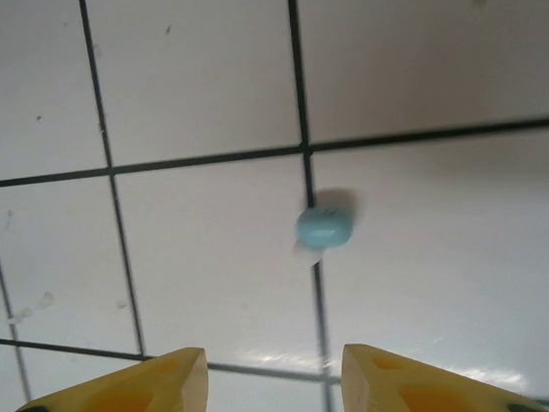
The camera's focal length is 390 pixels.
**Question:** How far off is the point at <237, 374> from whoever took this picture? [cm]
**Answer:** About 18.5 centimetres from the camera.

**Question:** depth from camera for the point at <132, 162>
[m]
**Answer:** The camera is 0.186 metres from the point at <132, 162>.

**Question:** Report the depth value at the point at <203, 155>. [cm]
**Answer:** Close to 17.3 centimetres.

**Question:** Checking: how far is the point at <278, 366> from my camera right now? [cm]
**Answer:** It's roughly 17.6 centimetres from the lens.

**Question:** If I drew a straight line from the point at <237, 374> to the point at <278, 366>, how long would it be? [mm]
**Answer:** Looks like 23 millimetres.

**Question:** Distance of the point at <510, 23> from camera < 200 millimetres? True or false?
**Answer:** true

